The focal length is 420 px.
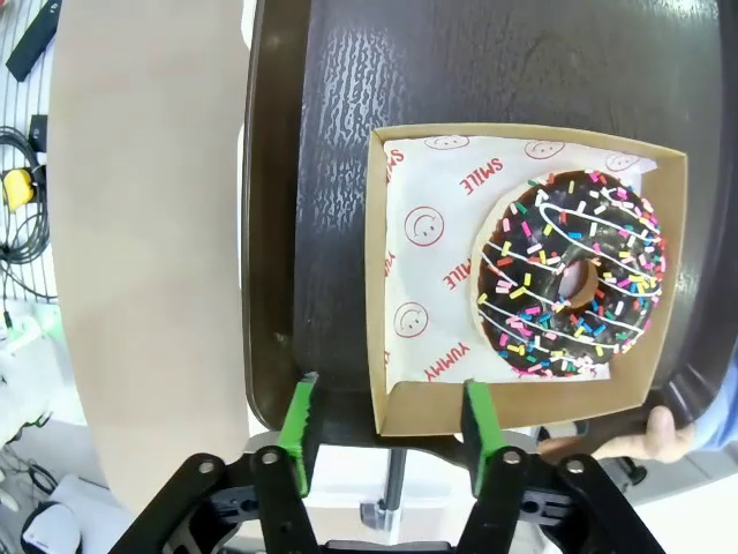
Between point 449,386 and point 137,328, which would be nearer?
point 449,386

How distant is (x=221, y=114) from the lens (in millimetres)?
365

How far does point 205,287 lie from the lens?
1.372 feet

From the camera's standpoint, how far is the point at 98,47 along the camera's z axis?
1.082 ft

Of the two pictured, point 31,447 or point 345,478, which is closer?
point 345,478

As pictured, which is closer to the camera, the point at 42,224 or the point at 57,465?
the point at 42,224

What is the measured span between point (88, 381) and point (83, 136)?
307 millimetres

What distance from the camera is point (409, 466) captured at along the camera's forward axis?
1.589 ft

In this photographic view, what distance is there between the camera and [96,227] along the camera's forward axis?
1.285 ft

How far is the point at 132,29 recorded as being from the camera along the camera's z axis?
328mm

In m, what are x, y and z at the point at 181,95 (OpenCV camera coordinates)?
(-0.188, -0.192, 0.356)

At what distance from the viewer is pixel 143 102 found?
35.5 cm

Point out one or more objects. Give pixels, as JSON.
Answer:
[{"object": "sprinkled donut", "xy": [571, 277]}]

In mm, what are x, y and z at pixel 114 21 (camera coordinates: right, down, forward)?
(-277, -289, 322)

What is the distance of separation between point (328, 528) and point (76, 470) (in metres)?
1.920

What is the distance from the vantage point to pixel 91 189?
378 mm

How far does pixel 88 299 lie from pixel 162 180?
0.177 meters

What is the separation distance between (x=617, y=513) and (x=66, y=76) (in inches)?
22.01
